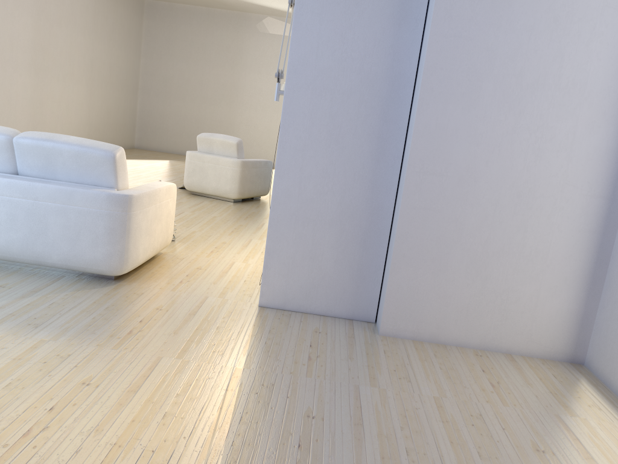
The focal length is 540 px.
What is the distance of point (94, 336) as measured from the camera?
2.55m

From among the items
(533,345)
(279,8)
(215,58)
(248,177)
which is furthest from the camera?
(215,58)

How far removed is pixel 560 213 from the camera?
114 inches

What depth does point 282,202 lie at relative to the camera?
314 centimetres

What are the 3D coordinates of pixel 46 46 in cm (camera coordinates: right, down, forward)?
(-439, -310, 893)

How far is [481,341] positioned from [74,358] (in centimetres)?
212

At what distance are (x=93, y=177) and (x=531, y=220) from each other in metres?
2.56

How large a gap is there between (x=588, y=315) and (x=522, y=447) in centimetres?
121

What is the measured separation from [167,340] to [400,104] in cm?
178

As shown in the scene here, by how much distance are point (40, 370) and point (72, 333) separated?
0.38m

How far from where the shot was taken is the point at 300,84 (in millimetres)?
3009

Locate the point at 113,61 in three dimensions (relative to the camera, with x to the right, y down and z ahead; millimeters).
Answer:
(-4242, -3705, 11630)

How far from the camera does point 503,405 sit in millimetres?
2414

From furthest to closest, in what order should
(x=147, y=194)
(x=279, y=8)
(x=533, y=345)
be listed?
(x=279, y=8), (x=147, y=194), (x=533, y=345)

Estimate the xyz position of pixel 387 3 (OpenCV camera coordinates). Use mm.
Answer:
(428, -1238, 2908)

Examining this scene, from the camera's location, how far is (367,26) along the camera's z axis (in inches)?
116

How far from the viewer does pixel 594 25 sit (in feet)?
8.86

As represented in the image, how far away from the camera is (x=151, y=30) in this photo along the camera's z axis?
42.7ft

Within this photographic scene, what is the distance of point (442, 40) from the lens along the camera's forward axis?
108 inches

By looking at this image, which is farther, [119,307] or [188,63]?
[188,63]

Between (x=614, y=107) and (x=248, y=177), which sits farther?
(x=248, y=177)

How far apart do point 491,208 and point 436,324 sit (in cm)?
71

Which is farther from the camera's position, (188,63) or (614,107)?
(188,63)
